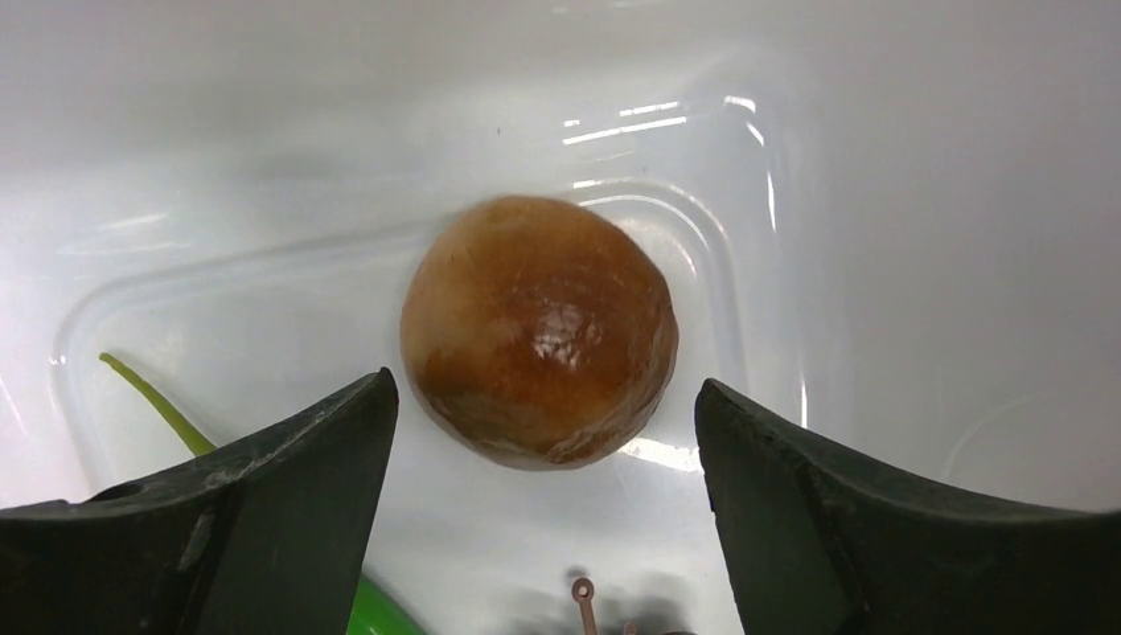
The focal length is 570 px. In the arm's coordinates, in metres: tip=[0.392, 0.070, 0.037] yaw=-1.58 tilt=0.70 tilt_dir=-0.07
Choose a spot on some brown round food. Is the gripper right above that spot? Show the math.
Brown round food: pixel (538, 324)
Going straight down, the gripper lands at: (542, 395)
Gap right in the image ≈ -0.002 m
Gap up in the image ≈ 0.023 m
Image right, in the arm's axes = (cos(yaw), sin(yaw)) = (cos(-1.58), sin(-1.58)) = (-0.009, -1.000)
Image up, in the arm's axes = (-sin(yaw), cos(yaw)) = (1.000, -0.009)
Move = gap right × image right + gap up × image up = -0.002 × (-0.009, -1.000) + 0.023 × (1.000, -0.009) = (0.023, 0.002) m
Target = tip + move = (0.392, 0.070) + (0.023, 0.002) = (0.415, 0.072) m
Distance to move = √(0.023² + 0.002²) = 0.023 m
Lined up (within 0.02 m)? 0.023 ≥ 0.02, so no
